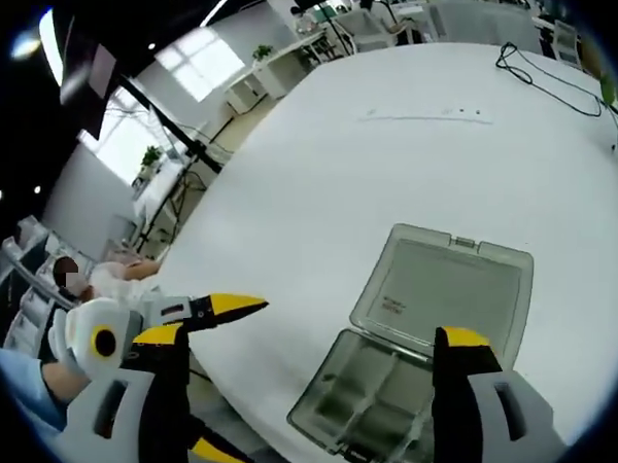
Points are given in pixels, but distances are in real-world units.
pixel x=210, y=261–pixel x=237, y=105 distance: 4550 millimeters
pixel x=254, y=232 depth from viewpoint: 391 millimeters
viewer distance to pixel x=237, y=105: 3847 millimeters
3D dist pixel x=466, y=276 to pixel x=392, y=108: 371 millimeters
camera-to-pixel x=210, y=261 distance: 423 millimeters
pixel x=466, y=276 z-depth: 161 millimeters
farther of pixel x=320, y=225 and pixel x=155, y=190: pixel x=155, y=190
